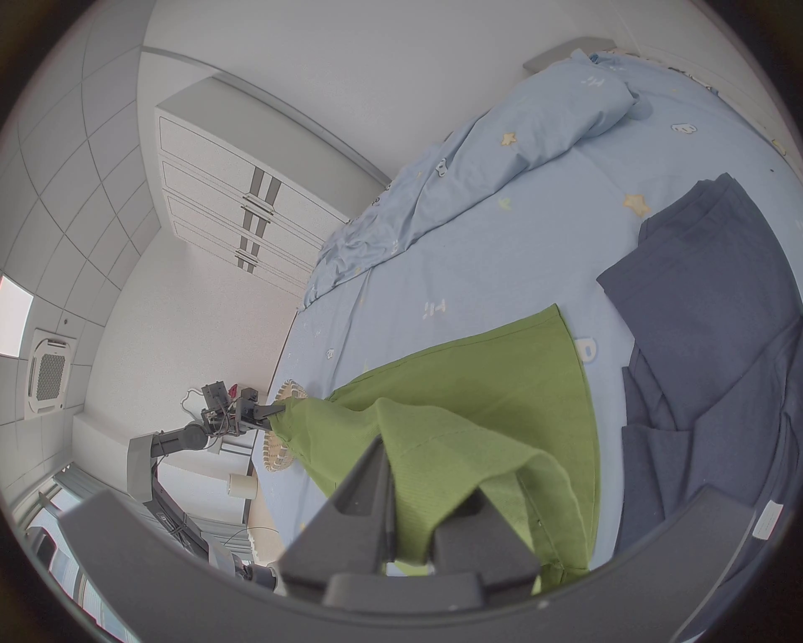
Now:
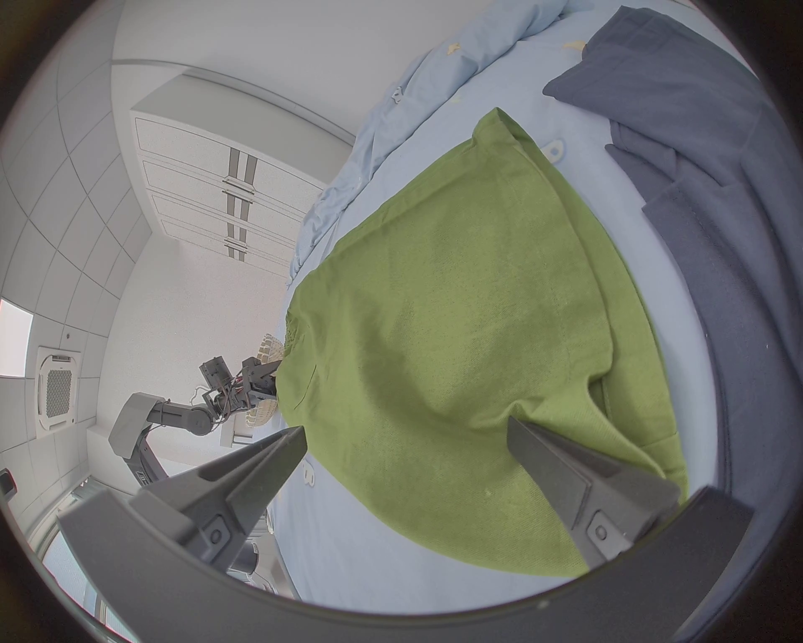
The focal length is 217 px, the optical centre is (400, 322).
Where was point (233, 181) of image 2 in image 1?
[253, 199]
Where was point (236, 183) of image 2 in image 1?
[256, 201]
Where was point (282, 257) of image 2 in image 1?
[292, 276]
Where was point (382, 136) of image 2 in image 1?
[424, 211]
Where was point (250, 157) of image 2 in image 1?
[274, 179]
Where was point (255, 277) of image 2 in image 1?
[262, 290]
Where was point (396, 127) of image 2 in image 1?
[439, 207]
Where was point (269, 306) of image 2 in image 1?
[273, 320]
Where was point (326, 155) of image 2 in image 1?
[348, 186]
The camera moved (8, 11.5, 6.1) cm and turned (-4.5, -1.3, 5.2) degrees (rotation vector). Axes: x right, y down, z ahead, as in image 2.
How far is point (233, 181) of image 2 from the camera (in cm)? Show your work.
Same point in image 1: (253, 199)
Lens distortion: too large to triangulate
Estimated depth ≈ 103.5 cm
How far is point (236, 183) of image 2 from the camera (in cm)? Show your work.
Same point in image 1: (256, 201)
Lens distortion: too large to triangulate
Estimated depth ≈ 105.1 cm
